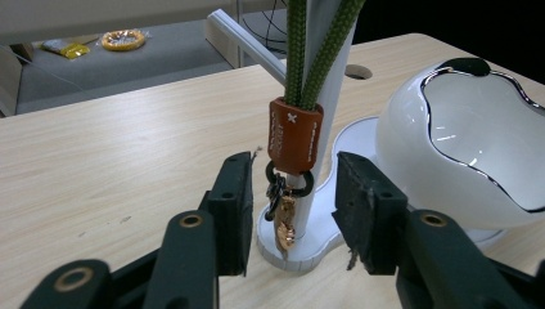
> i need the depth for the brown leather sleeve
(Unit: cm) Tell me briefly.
Approximately 12.3 centimeters.
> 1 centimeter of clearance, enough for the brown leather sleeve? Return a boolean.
false
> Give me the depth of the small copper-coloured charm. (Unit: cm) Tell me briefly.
Roughly 16.9 centimeters from the viewpoint.
